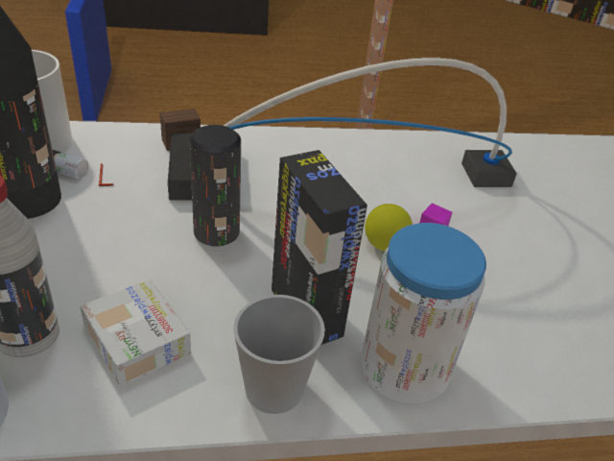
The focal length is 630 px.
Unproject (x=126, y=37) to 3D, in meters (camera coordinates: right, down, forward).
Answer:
(-0.772, -0.824, 2.758)

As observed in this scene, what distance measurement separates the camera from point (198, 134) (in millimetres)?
663

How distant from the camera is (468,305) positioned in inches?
19.95

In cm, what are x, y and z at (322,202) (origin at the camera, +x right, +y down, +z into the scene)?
(1.3, -2.4, 53.0)

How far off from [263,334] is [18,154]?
33.7 cm

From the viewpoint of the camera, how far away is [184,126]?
858 millimetres

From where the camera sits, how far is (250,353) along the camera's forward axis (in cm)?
51.1

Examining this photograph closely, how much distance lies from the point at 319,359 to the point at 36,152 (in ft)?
1.249

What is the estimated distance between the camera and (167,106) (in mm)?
2354

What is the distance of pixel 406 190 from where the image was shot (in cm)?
84.9

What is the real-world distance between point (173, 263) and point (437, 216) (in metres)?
0.317

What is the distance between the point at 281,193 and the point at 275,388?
177mm

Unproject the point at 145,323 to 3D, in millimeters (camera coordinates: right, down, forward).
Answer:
(-150, 86, 600)

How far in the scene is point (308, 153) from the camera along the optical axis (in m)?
0.585

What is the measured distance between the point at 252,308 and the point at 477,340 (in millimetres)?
251

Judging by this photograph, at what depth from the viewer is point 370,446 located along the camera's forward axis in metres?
0.571

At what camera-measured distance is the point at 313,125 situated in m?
2.341

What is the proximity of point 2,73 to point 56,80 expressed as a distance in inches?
6.47
